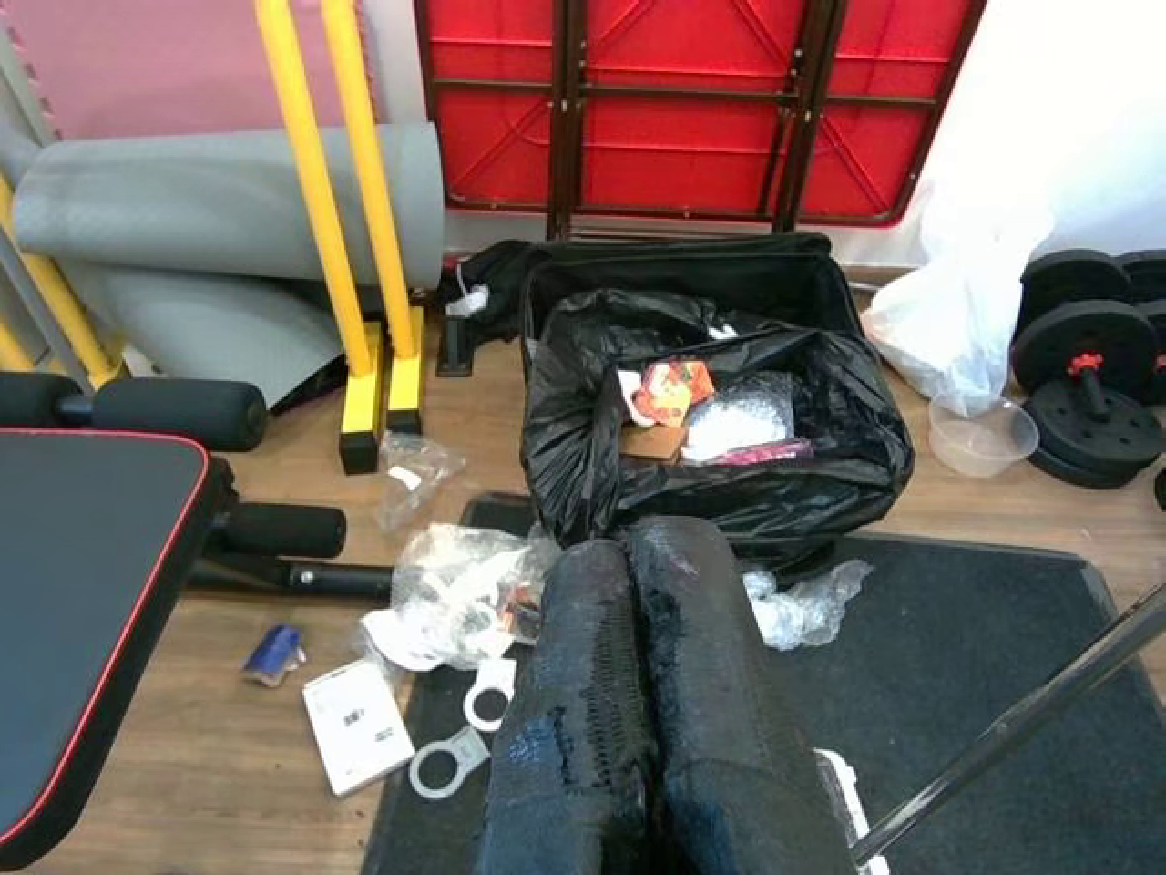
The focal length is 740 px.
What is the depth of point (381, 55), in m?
1.22
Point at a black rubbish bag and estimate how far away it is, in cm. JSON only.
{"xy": [775, 509], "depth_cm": 95.9}
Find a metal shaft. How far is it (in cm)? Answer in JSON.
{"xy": [981, 748], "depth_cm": 55.2}
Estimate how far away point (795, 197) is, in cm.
125.9
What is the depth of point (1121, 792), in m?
0.88
